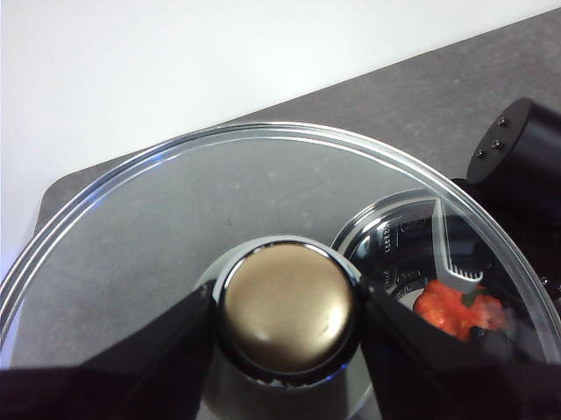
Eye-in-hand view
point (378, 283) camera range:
28 centimeters.
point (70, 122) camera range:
75 centimeters.
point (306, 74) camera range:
82 centimeters.
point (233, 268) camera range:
11 centimeters.
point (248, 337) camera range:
10 centimeters.
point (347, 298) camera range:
11 centimeters.
